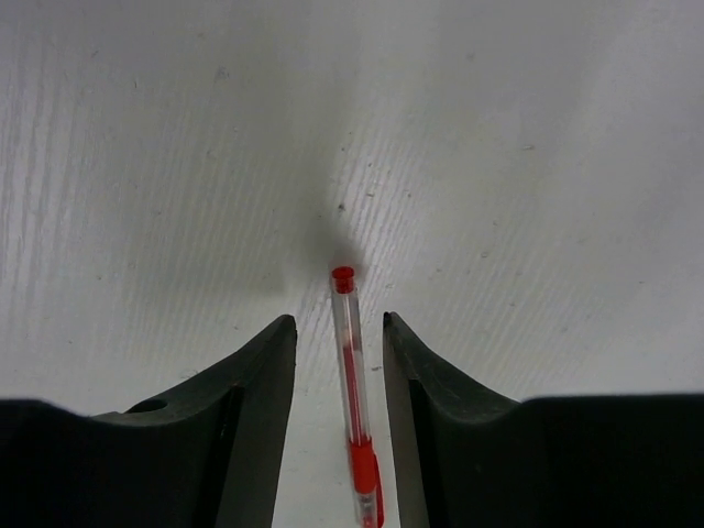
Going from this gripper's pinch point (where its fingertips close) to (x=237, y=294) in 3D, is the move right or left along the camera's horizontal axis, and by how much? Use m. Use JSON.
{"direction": "left", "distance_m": 0.037}

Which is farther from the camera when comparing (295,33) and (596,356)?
(596,356)

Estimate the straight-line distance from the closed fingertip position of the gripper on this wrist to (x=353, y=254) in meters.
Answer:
0.027

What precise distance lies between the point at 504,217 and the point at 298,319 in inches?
3.50

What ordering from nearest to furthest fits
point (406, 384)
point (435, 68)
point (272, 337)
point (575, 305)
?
point (406, 384) → point (272, 337) → point (435, 68) → point (575, 305)

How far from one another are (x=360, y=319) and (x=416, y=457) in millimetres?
104

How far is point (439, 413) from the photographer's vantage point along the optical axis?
66 millimetres

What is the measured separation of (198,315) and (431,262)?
9.0 centimetres

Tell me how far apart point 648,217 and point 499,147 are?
0.080m

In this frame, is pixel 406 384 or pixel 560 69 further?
pixel 560 69

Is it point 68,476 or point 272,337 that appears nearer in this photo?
point 68,476

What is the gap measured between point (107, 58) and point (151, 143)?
25 mm

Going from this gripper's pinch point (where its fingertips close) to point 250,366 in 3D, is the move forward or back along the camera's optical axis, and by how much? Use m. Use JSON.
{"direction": "back", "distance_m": 0.053}

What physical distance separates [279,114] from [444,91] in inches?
2.18

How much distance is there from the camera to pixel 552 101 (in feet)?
0.505

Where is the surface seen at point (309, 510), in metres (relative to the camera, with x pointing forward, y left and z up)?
(0.211, 0.022, -0.119)

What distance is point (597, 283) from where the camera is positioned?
0.192 m

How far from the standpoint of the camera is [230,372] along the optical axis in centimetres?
9.3

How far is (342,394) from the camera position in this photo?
18.7 cm

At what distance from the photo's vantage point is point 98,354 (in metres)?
0.156

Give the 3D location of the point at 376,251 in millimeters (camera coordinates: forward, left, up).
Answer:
(163, -8, 6)

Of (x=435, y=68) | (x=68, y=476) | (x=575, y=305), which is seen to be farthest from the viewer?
(x=575, y=305)

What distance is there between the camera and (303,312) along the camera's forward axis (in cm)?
16.7

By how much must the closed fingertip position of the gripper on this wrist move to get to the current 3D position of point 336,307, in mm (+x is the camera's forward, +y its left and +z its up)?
(19, 2, 4)

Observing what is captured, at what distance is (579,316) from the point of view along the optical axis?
7.77 inches

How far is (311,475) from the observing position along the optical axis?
0.664ft

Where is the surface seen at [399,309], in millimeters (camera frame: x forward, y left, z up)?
(176, -18, -17)
